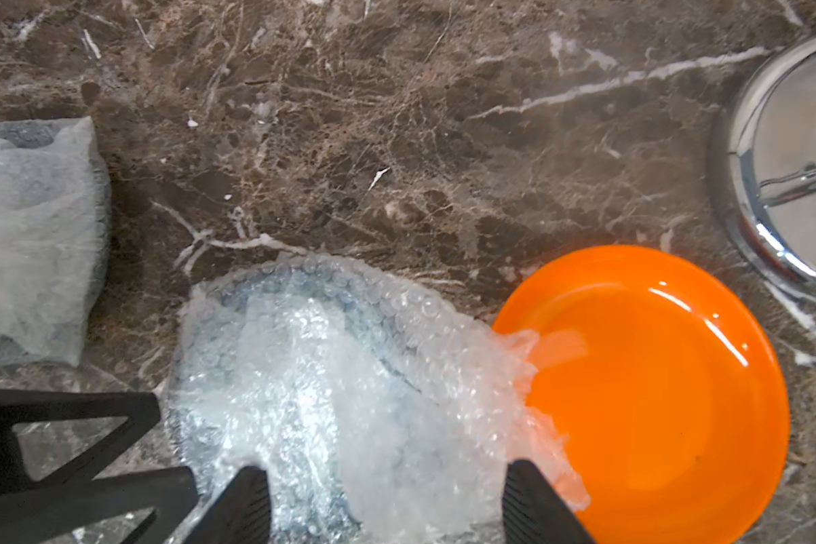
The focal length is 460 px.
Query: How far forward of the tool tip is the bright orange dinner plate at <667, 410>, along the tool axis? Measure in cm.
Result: 12.2 cm
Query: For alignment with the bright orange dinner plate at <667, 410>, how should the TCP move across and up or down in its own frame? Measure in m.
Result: right 0.154 m; down 0.108 m
